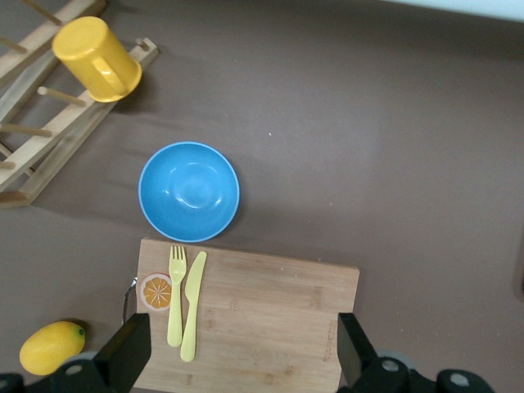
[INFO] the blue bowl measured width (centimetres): 13.4
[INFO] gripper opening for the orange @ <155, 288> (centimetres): 4.6
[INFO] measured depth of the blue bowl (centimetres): 45.9
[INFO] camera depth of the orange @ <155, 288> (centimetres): 47.2
